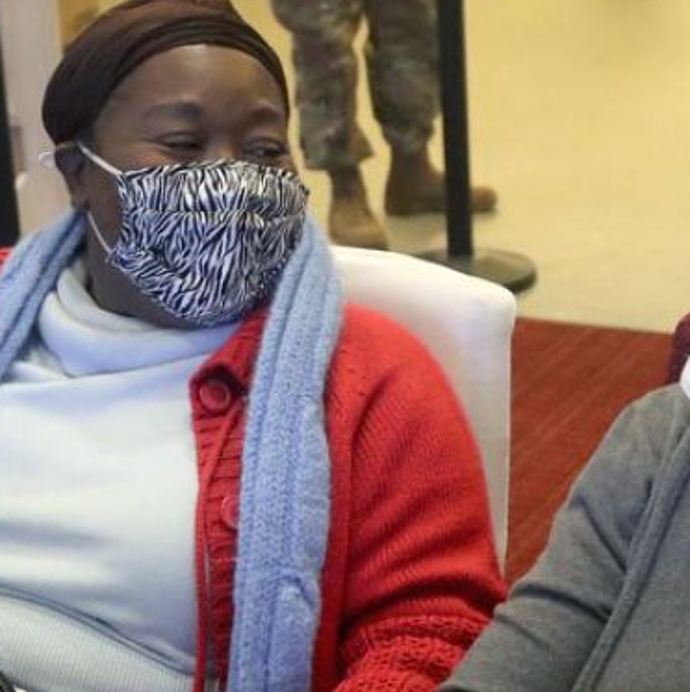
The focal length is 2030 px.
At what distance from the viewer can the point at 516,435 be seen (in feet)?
12.7

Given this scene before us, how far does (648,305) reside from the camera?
458 cm

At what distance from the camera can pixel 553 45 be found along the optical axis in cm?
732

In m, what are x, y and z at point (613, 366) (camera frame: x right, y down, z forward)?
(0.56, 0.04, 4.21)

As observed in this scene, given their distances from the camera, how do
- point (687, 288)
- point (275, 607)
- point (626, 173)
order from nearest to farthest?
point (275, 607) < point (687, 288) < point (626, 173)

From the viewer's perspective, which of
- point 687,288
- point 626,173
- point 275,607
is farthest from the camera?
point 626,173

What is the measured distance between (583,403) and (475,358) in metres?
2.05

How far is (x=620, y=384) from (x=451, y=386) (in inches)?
85.7

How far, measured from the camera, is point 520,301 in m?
4.68

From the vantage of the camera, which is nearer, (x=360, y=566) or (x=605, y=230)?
(x=360, y=566)

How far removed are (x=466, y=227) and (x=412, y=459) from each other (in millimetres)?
3054

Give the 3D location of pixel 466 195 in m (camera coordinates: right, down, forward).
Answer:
(0.29, -0.36, 4.79)

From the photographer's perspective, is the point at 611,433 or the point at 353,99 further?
the point at 353,99

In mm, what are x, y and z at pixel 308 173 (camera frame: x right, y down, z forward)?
(-103, -494, 5823)

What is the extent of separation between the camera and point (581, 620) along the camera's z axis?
5.35 feet

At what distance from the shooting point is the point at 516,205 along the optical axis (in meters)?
5.41

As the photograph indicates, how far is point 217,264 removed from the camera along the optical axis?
1.88 metres

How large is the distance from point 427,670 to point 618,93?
499 cm

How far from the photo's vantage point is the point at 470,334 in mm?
1996

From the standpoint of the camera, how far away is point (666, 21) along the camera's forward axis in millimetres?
7568

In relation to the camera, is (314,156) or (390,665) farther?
(314,156)

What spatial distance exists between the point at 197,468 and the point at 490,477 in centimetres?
38

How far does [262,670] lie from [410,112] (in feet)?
12.0
